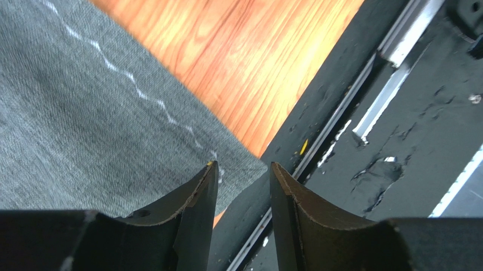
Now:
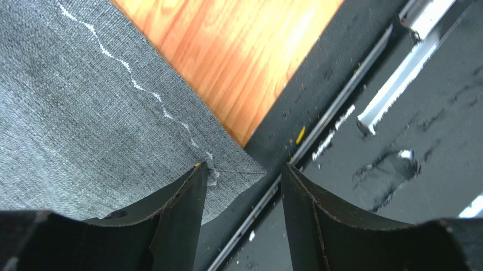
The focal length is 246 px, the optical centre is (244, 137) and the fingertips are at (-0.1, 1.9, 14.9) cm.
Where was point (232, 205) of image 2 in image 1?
[243, 215]
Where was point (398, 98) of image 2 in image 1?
[382, 114]
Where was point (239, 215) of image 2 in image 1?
[249, 224]
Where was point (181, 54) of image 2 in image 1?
[209, 76]
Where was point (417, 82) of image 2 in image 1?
[396, 101]
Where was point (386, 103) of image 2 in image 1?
[375, 118]
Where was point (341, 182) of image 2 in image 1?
[341, 186]
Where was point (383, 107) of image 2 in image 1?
[372, 121]
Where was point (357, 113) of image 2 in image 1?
[352, 126]
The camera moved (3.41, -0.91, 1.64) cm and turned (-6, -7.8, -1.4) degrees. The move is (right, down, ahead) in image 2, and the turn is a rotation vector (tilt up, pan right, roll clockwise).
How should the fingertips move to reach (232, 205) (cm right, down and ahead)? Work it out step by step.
Match in image 1: (243, 215)
Lens distortion: small
With the camera's turn undone = (243, 215) rotated by (6, 7.8, 1.4) degrees = (275, 188)
Shift in x = 275 − 232 = 43 px
Pixels from centre = 275 − 244 = 31 px
Depth = (focal length × move right − pixels from centre × move ahead) ÷ shift = (246 × 3.41 − 31 × 1.64) ÷ 43 = (838.86 − 50.84) ÷ 43 = 788.02 ÷ 43 = 18.3 cm
Right of the camera = (x − centre x) × depth ÷ focal length = (232 − 244) × 18.3 ÷ 246 = -0.9 cm
Down from the camera = (y − centre y) × depth ÷ focal length = (205 − 137) × 18.3 ÷ 246 = 5.1 cm
From the fingertips = (right, down, depth) − fingertips = (-0.9, 5.1, 18.3) − (-0.1, 1.9, 14.9) = (-0.8, 3.2, 3.4) cm
Would the fingertips close on that exact spot? no
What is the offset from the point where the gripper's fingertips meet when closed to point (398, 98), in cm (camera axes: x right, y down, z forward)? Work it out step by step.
Match in image 1: (382, 114)
Lens distortion: small
With the camera's turn undone = (382, 114) rotated by (6, 7.8, 1.4) degrees = (434, 88)
Shift in x = 434 − 398 = 36 px
Pixels from centre = 434 − 244 = 190 px
Depth = (focal length × move right − pixels from centre × move ahead) ÷ shift = (246 × 3.41 − 190 × 1.64) ÷ 36 = (838.86 − 311.6) ÷ 36 = 527.26 ÷ 36 = 14.6 cm
Right of the camera = (x − centre x) × depth ÷ focal length = (398 − 244) × 14.6 ÷ 246 = 9.1 cm
Down from the camera = (y − centre y) × depth ÷ focal length = (98 − 137) × 14.6 ÷ 246 = -2.3 cm
From the fingertips = (right, down, depth) − fingertips = (9.1, -2.3, 14.6) − (-0.1, 1.9, 14.9) = (9.2, -4.2, -0.3) cm
Would the fingertips close on that exact spot? no
